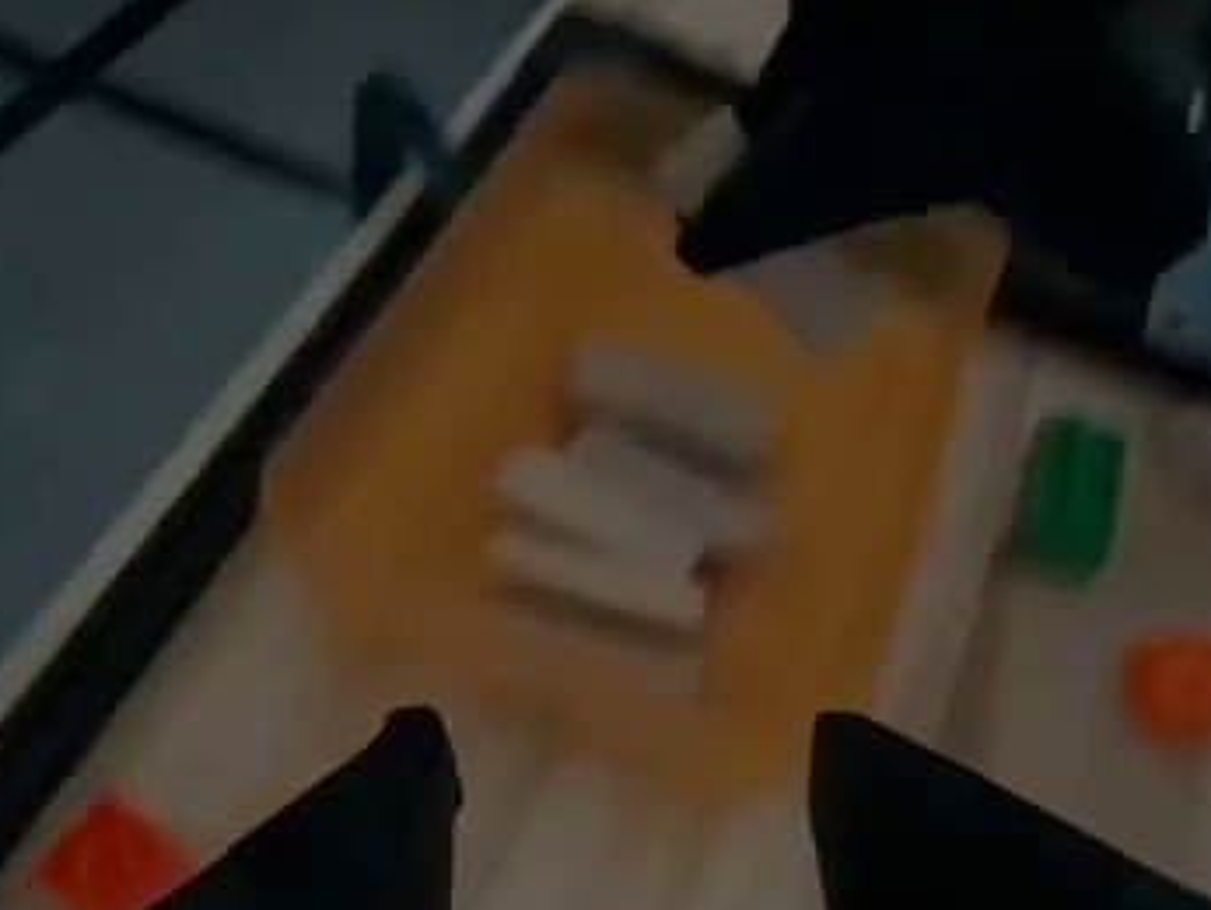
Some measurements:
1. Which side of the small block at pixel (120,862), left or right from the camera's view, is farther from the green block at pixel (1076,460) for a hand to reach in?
left
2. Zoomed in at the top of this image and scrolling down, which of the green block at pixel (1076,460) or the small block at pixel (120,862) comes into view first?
the green block
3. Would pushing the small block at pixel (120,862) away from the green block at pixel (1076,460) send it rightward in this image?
no
